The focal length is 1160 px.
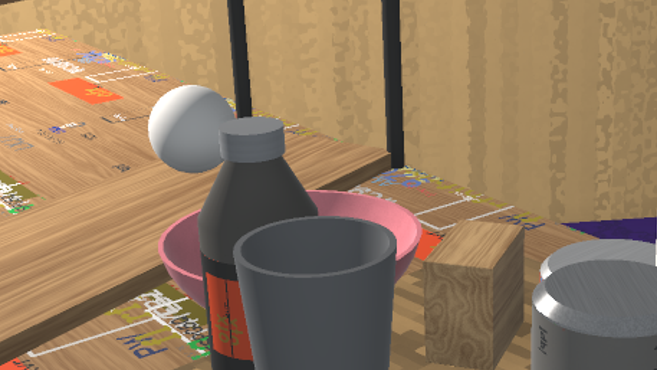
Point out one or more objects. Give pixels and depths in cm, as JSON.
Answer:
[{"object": "cup", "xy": [321, 349], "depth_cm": 46.4}, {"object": "block", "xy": [473, 294], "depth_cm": 58.8}, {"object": "ball", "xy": [189, 128], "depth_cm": 86.1}]

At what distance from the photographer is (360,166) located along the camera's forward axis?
2.939 ft

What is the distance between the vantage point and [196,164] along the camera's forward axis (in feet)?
2.873

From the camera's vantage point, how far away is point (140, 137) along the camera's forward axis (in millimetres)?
1050

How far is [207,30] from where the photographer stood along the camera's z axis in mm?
2920

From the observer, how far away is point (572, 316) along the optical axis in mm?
355

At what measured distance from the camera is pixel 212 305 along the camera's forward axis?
0.552 meters

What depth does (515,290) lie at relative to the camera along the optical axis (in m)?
0.627
